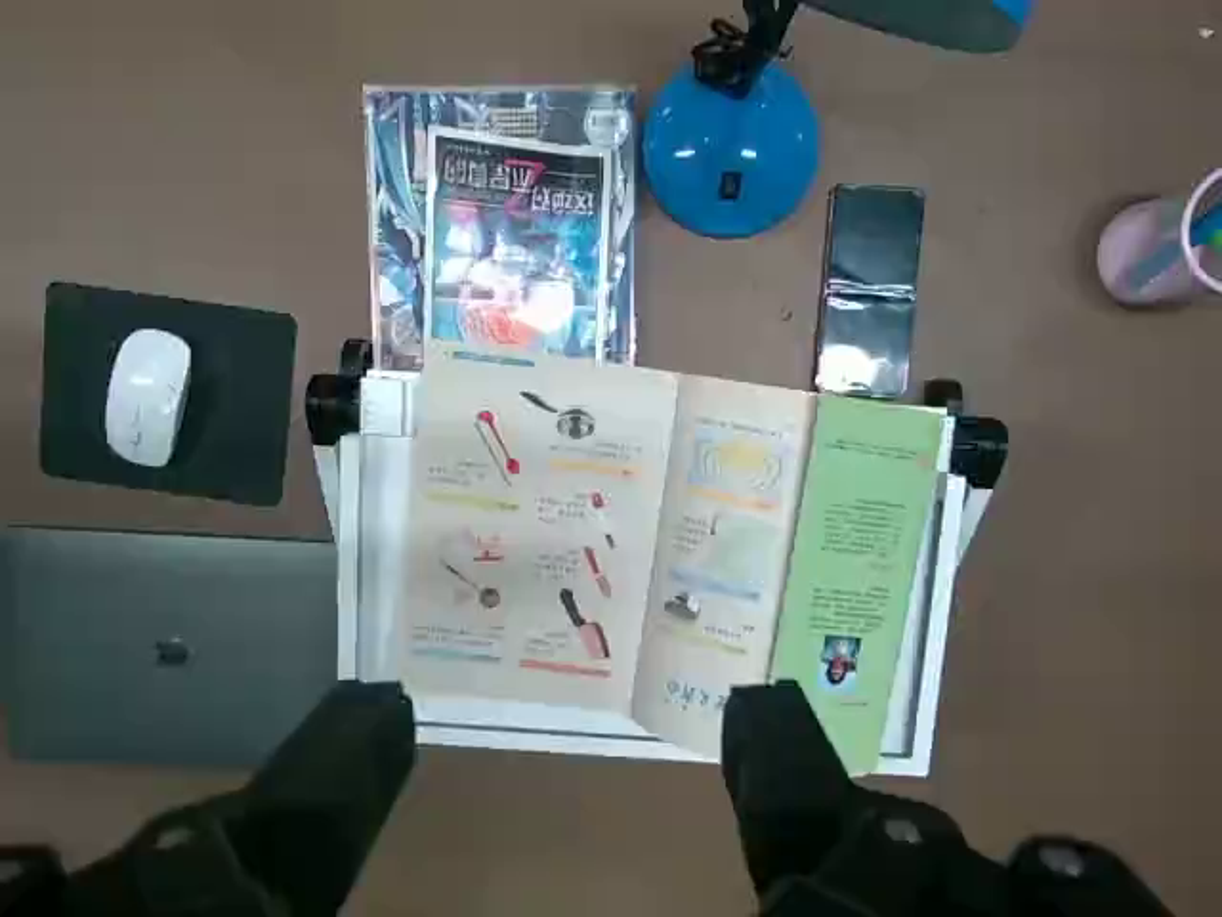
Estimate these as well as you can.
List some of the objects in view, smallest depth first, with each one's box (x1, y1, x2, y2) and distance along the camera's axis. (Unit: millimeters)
open book: [397, 359, 943, 774]; 495 mm
shiny plastic package: [365, 86, 636, 369]; 565 mm
blue desk lamp: [643, 0, 1031, 239]; 569 mm
white computer mouse: [105, 329, 191, 468]; 588 mm
black smartphone: [813, 185, 924, 399]; 598 mm
black mouse pad: [40, 283, 296, 506]; 616 mm
gray laptop: [0, 527, 336, 766]; 630 mm

